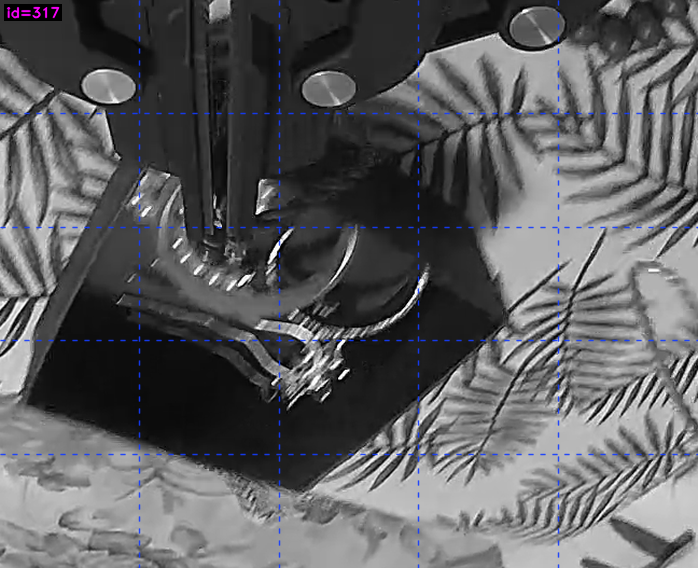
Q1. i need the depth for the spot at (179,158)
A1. approximately 9.7 centimetres

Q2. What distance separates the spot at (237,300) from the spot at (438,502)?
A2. approximately 22.6 centimetres

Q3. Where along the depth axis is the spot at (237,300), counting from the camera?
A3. approximately 23.9 centimetres

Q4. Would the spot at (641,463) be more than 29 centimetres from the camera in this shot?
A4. yep

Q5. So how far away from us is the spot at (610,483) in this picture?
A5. approximately 41.6 centimetres

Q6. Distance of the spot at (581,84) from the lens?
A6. approximately 22.5 centimetres

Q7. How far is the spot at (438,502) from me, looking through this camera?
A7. approximately 39.7 centimetres

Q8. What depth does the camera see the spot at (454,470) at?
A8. approximately 38.0 centimetres

